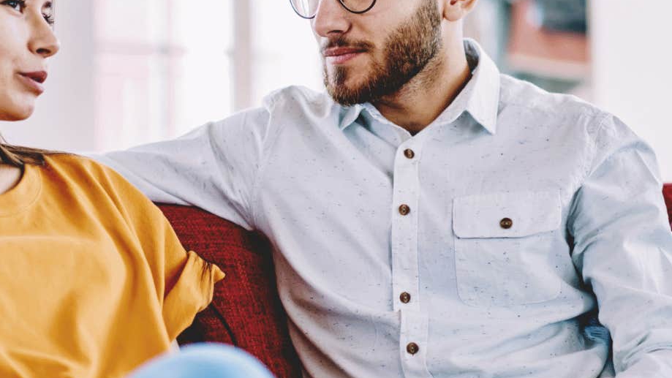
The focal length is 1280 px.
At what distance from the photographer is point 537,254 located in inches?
68.6

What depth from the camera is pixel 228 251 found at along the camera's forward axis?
1.80 meters

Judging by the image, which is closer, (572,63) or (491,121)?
(491,121)

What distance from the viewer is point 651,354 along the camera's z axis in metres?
1.59

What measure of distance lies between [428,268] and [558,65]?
2.79 meters

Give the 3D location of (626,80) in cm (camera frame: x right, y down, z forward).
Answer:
(93, -35, 418)

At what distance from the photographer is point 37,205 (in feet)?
5.12

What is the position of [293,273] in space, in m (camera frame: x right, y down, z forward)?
(-0.06, 0.12, 1.77)

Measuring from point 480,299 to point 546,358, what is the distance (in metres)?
0.12

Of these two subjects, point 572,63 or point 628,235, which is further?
point 572,63

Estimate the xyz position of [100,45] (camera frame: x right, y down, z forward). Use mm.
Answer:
(-857, -522, 4621)

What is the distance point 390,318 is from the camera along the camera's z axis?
1696mm

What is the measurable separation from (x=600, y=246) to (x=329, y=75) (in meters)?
0.46

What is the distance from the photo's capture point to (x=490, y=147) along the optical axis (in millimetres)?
1810

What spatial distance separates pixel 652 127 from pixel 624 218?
2573 mm

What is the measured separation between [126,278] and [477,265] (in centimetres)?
48

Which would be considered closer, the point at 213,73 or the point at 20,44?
the point at 20,44

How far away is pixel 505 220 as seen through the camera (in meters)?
1.74

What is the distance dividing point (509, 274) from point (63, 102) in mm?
2850

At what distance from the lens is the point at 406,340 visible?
1689 millimetres

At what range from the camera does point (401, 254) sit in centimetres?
173
